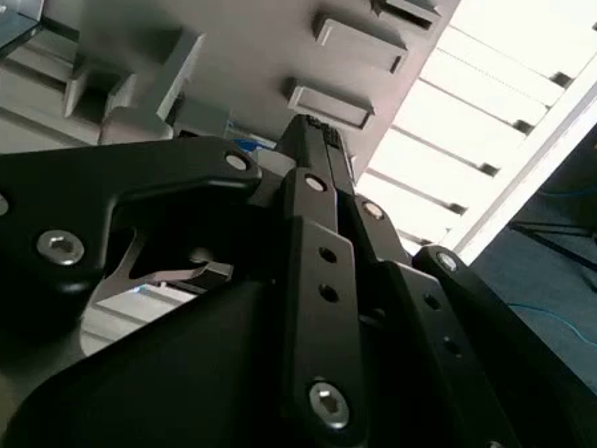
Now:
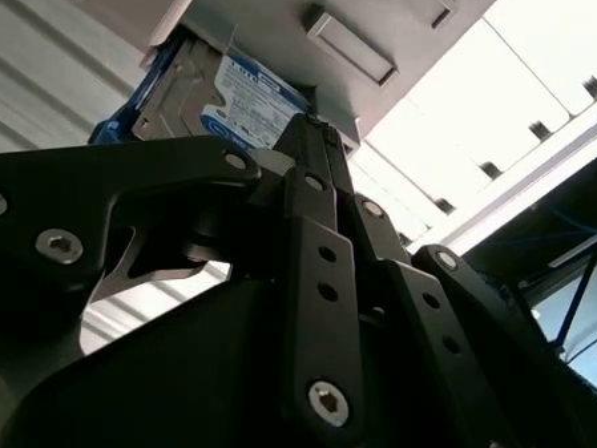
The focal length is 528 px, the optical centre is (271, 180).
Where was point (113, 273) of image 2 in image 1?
on the gripper
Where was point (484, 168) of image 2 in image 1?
[482, 169]
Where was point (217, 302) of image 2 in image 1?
on the gripper
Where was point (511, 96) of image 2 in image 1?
[485, 105]
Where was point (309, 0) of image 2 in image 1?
[283, 76]
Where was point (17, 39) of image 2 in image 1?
hidden
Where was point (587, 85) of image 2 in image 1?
[554, 79]
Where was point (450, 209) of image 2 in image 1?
[462, 210]
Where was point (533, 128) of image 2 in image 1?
[516, 126]
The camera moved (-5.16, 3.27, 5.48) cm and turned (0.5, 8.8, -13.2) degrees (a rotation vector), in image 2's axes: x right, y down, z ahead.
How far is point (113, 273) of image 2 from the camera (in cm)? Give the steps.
Same point in image 1: it moves with the camera, so can't triangulate
Depth: about 10.6 cm
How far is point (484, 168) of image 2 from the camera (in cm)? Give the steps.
Same point in image 1: (482, 169)
Lens distortion: small
With the camera's turn undone = (482, 169) rotated by (-0.5, -8.8, 13.2) degrees = (390, 211)
Shift in x = 390 - 484 = -94 px
Pixels from centre = 390 - 271 = 119 px
Depth = (focal length * move right - pixels from centre * move ahead) / shift = (528 * (-5.16) - 119 * 5.48) / (-94) = (-2724.48 - 652.12) / (-94) = -3376.6 / (-94) = 35.9 cm
